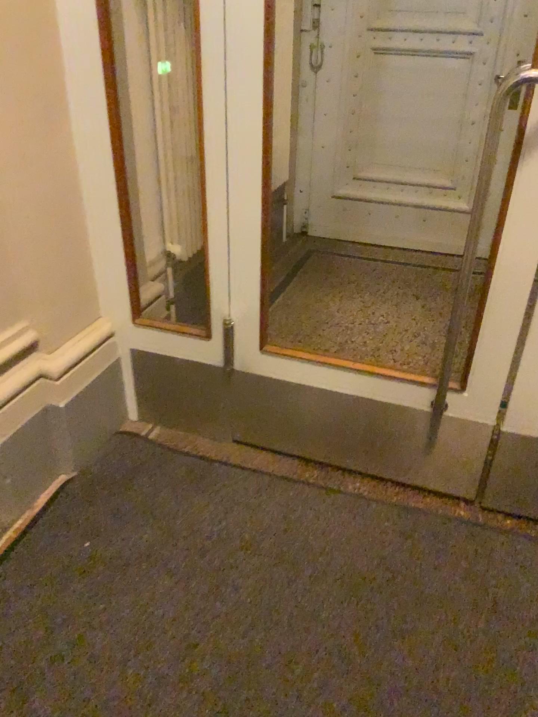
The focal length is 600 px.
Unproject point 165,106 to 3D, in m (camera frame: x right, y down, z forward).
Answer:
(-0.39, -0.93, 2.28)

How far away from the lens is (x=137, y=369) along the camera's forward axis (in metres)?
2.11

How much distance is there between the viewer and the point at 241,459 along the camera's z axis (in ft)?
6.78

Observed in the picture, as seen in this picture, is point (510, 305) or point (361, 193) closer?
point (510, 305)

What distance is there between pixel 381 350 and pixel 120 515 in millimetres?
1485

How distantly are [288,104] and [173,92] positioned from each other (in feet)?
5.17

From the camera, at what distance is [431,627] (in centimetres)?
153

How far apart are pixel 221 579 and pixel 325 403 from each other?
60 cm

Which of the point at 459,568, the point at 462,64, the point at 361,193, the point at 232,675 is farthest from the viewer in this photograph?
the point at 361,193

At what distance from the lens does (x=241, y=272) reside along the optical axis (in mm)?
1775

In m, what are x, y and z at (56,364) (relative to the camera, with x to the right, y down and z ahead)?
(-0.65, 0.04, 1.83)

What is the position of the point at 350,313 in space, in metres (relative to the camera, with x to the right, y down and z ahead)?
(0.43, -0.19, 3.12)

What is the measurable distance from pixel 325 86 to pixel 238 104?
2.32 m

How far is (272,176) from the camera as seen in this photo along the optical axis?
12.1 feet

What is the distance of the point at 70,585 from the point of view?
5.25 ft

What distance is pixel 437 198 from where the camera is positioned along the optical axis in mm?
3682

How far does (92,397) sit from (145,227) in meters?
0.79

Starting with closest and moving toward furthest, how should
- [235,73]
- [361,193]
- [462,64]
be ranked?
[235,73] < [462,64] < [361,193]

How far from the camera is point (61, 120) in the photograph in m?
1.65

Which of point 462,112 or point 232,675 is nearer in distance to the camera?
point 232,675

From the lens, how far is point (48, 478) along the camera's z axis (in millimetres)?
1924

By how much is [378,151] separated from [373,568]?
109 inches

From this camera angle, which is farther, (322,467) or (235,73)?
(322,467)
